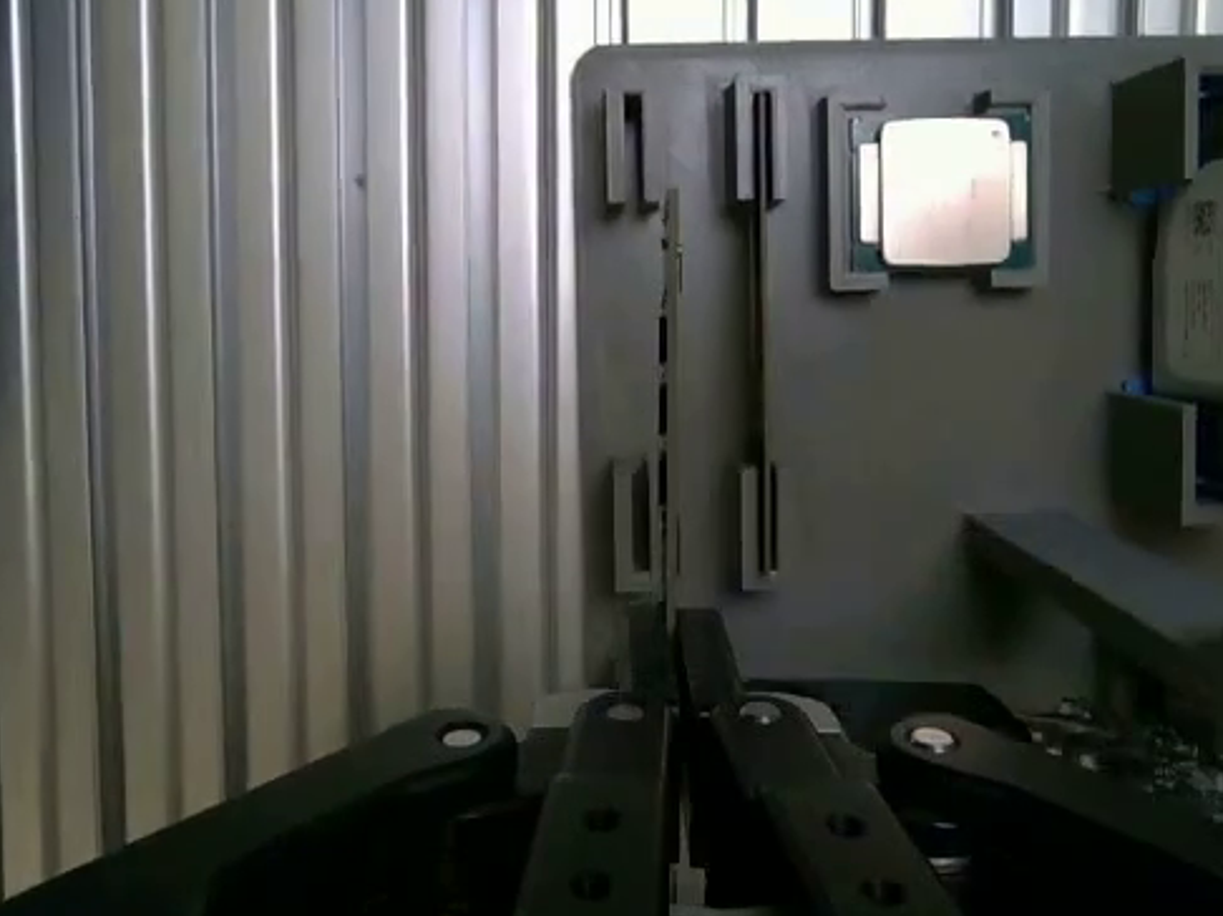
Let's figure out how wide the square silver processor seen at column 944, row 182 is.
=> 4.9 centimeters
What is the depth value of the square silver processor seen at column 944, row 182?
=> 28.4 centimeters
